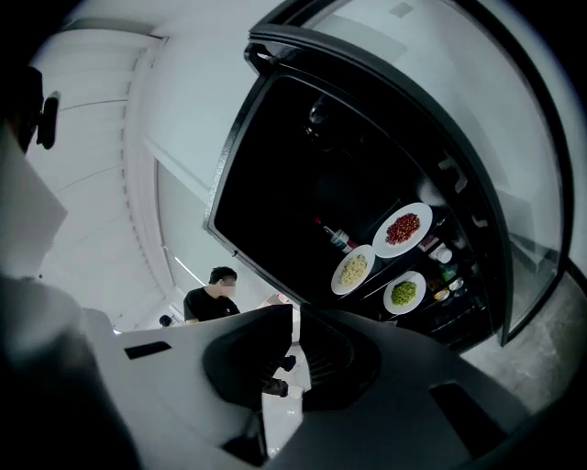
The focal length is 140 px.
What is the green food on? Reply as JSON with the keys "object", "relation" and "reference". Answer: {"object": "green food", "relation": "on", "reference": "white plate"}
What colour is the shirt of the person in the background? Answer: Black
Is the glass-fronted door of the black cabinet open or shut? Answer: The door is open.
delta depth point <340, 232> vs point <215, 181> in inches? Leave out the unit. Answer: 9.7
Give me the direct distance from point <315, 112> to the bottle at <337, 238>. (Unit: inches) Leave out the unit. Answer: 14.9
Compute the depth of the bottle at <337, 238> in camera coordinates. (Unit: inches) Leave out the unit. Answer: 18.6
